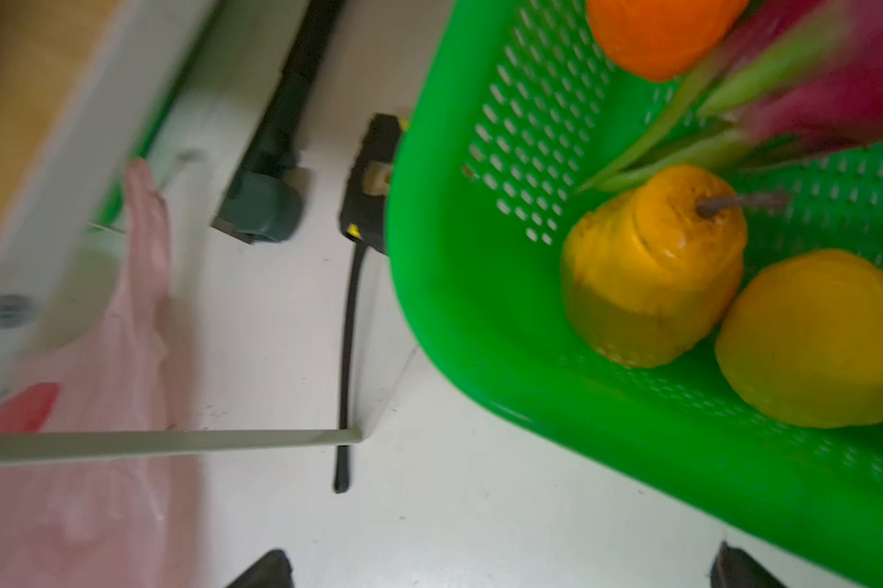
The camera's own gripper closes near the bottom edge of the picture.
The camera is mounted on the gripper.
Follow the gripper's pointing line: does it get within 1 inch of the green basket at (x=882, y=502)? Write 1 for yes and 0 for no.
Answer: 0
